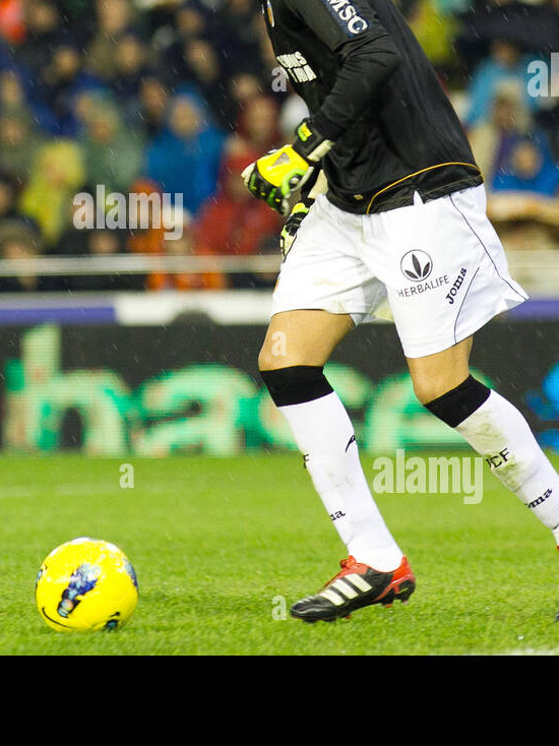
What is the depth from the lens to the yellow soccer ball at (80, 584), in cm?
515.6
